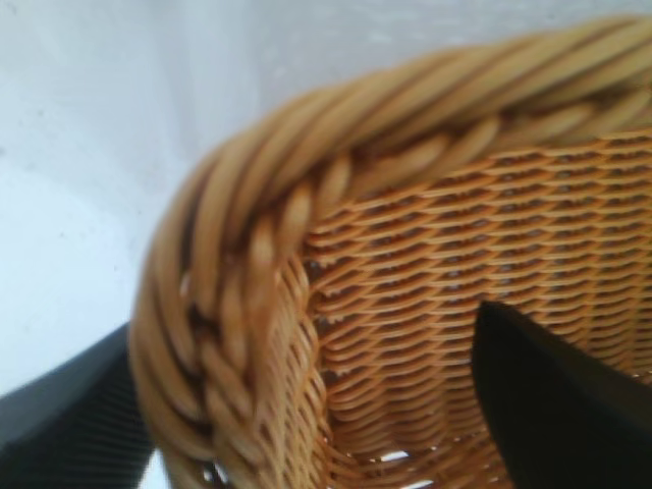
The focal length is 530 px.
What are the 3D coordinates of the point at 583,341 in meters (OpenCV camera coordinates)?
(0.095, 0.042, 0.201)

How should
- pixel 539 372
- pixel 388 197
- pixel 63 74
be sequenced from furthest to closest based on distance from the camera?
pixel 388 197, pixel 63 74, pixel 539 372

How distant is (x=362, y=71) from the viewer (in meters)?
0.141

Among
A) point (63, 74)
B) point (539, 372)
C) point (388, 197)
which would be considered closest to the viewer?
point (539, 372)

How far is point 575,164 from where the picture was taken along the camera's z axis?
17.2 centimetres

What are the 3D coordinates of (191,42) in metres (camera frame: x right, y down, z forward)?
(-0.034, -0.045, 0.126)

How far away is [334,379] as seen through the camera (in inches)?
6.95

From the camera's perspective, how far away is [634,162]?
17.8 centimetres

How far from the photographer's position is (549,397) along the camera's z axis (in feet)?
0.271

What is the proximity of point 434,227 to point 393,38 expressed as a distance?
0.192 ft

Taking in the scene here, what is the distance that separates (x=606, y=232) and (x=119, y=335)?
16.2 centimetres

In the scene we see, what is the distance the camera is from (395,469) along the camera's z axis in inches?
7.80

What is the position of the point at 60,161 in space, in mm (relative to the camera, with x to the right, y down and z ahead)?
(-65, -17, 127)

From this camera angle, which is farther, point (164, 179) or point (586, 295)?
point (586, 295)

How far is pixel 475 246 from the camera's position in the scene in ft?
0.566

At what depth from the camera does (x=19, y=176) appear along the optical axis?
126 millimetres

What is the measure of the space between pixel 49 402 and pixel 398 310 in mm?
115

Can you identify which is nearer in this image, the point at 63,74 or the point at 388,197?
the point at 63,74

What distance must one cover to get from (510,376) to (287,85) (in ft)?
0.287

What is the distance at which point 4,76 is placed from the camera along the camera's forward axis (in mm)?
118

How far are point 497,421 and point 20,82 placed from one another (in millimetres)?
126

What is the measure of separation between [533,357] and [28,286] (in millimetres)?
121
